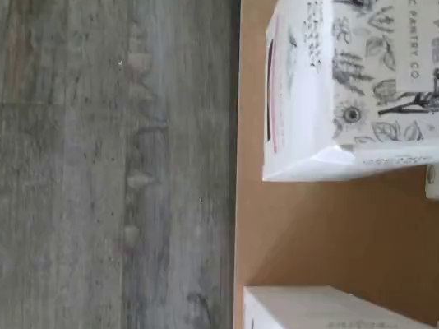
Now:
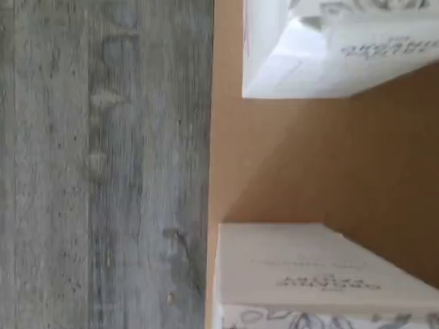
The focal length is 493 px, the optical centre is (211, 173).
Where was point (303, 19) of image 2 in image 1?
[342, 145]
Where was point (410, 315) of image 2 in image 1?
out of view
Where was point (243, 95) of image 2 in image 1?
[263, 179]
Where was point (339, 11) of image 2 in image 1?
[366, 141]
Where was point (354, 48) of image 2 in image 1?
[372, 160]
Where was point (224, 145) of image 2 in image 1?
[247, 220]
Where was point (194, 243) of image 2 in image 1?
[215, 307]
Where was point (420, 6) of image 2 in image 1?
[418, 139]
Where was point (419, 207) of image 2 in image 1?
[410, 272]
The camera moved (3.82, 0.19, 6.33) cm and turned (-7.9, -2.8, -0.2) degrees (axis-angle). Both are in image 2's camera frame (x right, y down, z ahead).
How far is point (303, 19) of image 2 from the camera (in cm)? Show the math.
In image 1: (342, 145)
Lens distortion: small
With the camera's turn undone = (342, 145) rotated by (7.9, 2.8, 0.2) degrees = (371, 75)
Shift in x = 371 - 303 = 68 px
Pixels from centre = 371 - 211 = 160 px
Depth = (focal length * move right - pixels from centre * move ahead) / shift = (493 * 3.82 - 160 * 6.33) / 68 = (1883.26 - 1012.8) / 68 = 870.46 / 68 = 12.8 cm
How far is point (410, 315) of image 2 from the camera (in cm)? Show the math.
In image 1: out of view, so can't triangulate
Estimated depth ≈ 12.6 cm
